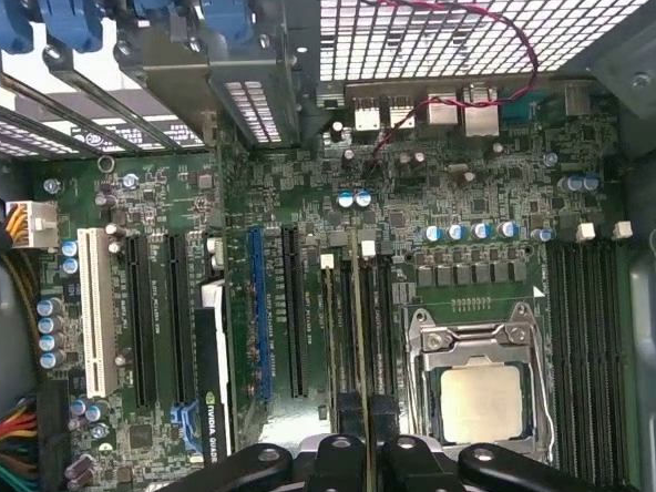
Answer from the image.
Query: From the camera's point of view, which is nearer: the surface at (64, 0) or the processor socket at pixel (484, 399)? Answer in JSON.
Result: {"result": "surface at (64, 0)"}
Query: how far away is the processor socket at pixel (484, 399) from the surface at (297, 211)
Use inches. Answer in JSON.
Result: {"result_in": 6}
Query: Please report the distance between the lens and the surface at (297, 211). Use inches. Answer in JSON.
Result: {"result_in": 9}
